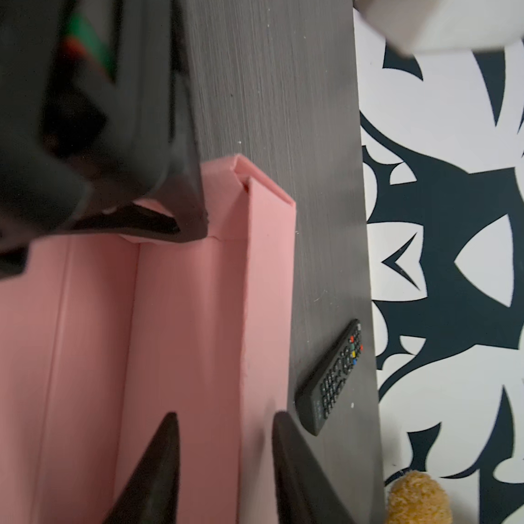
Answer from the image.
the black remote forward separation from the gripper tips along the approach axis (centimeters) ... 15.1
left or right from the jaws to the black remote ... right
